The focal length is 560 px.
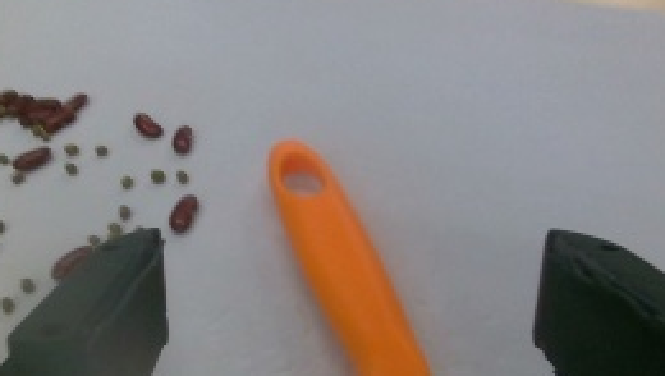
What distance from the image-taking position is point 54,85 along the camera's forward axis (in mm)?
274

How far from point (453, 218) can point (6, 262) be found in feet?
0.53

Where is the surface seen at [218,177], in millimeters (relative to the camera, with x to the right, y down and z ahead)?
(-46, -4, 221)

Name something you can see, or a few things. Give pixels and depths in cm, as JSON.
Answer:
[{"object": "orange brush", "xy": [354, 305], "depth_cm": 16.7}]

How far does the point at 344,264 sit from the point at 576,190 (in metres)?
0.10

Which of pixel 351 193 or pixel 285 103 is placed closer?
pixel 351 193

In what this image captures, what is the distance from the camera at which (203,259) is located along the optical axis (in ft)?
0.62

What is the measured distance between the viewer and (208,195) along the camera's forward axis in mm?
214

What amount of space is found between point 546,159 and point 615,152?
1.08 inches

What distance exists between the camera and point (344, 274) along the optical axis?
0.17 meters

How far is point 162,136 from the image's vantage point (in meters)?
0.24

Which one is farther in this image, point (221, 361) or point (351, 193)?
point (351, 193)

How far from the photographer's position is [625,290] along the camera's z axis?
72 millimetres

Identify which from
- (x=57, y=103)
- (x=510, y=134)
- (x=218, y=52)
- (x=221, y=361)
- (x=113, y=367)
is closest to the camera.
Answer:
(x=113, y=367)

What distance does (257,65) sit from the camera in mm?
279

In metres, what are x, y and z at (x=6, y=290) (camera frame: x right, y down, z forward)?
(-0.112, 0.035, 0.182)

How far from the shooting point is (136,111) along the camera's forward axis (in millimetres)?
256

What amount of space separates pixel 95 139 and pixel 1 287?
0.08 metres
